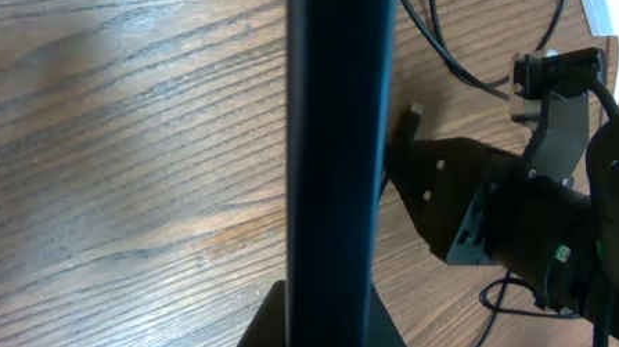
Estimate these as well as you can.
So how far away from us is point (x=175, y=274) in this picture?

0.269 m.

Estimate the camera's range to point (x=105, y=162).

0.235 m.

Can you tell how far point (x=69, y=177) is from the camera?

0.227 m.

Report the depth value at point (x=36, y=224).

0.224 m.

How far off is point (x=560, y=310) from whoever took this picture?

0.231 m.

Depth of point (x=441, y=282) from the viewer?

0.404 m.

How far from the camera would you say point (x=67, y=133) is?

0.222 m.

